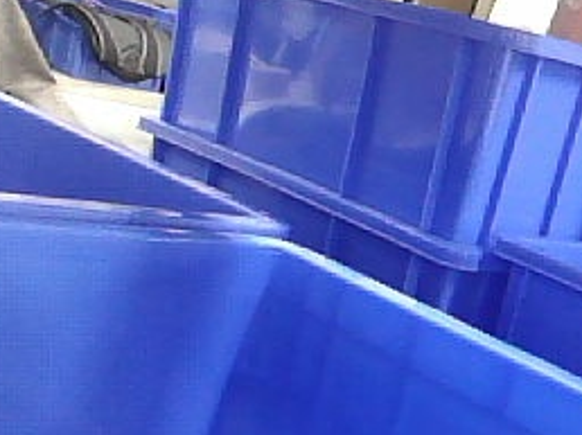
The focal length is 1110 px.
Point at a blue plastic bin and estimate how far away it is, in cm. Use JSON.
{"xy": [468, 129], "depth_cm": 78.0}
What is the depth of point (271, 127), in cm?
90.3
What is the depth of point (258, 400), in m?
0.614
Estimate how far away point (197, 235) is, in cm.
59.7
